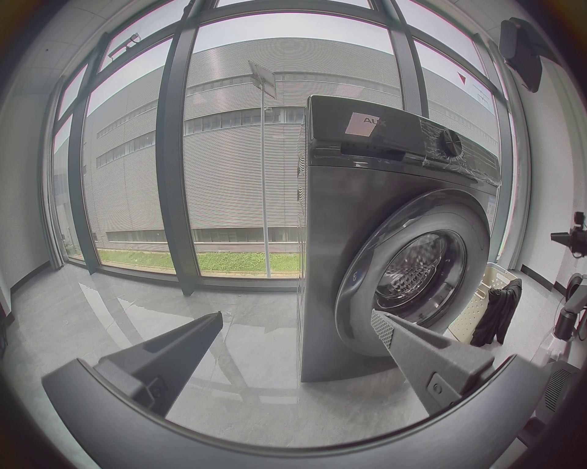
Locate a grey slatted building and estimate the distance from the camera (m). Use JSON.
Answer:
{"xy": [233, 164], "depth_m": 0.842}

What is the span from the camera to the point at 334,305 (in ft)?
1.064

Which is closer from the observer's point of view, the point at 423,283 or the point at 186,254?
the point at 423,283

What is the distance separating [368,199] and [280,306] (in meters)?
0.831

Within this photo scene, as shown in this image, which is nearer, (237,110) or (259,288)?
(237,110)

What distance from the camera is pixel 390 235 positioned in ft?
0.809

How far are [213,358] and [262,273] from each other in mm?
612

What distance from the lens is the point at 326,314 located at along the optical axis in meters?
0.331

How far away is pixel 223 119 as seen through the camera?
752mm

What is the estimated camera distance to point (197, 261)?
1.020 meters

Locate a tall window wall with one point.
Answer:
(171, 152)

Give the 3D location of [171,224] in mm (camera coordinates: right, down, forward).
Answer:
(-701, -59, 782)

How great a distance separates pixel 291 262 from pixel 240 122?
92.1 centimetres

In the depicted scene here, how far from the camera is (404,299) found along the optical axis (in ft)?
1.394

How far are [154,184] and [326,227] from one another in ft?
3.979

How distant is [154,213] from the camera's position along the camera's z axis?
91.5 cm

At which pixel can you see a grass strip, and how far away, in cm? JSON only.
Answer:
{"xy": [245, 262], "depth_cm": 104.2}

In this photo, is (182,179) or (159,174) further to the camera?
(182,179)

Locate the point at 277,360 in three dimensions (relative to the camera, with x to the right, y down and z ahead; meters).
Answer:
(-0.067, 0.534, 0.563)

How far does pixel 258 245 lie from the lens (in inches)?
39.49
